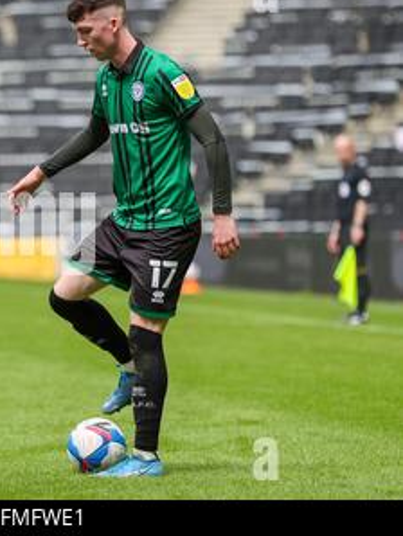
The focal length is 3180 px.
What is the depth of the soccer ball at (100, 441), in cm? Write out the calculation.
Endpoints: (66, 444), (126, 444)
Physical size ≈ 26.9 cm
Apparent size = 126 − 66 = 60 px
Depth = focal length × physical size ÷ apparent size = 3180 × 26.9 ÷ 60 = 1425.7 cm
